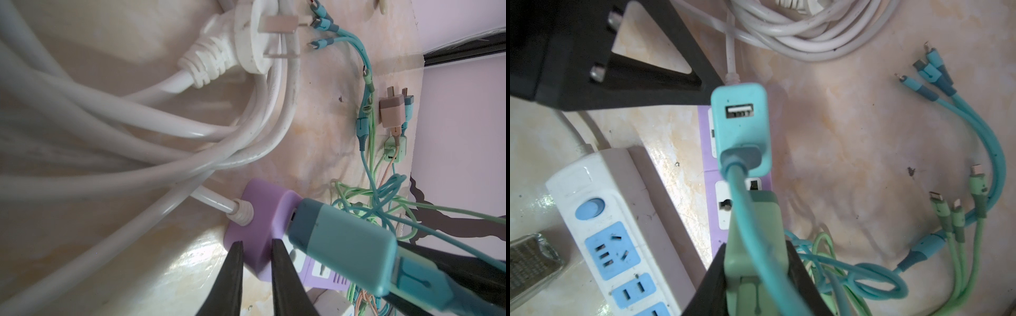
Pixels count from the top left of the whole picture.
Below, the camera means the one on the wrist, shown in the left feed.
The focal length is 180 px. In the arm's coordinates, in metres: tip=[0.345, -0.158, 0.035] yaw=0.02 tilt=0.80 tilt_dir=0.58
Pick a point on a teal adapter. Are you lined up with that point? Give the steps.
Teal adapter: pixel (342, 240)
Where the gripper would land if lowered vertically: (254, 252)
Error right in the picture ≈ 0.027 m
Error up in the picture ≈ 0.010 m
Picture right, in the arm's axes = (cos(yaw), sin(yaw)) = (cos(0.02), sin(0.02)) = (1.000, 0.020)
Picture up, in the arm's axes = (-sin(yaw), cos(yaw)) = (-0.020, 1.000)
Move = error right · picture right + error up · picture up = 0.027 · (1.000, 0.020) + 0.010 · (-0.020, 1.000) = (0.027, 0.011) m
Goal = tip + move = (0.345, -0.158) + (0.027, 0.011) = (0.372, -0.147) m
Length of the move = √(0.027² + 0.011²) = 0.029 m
Lined up (within 0.02 m)? 0.029 ≥ 0.02, so no
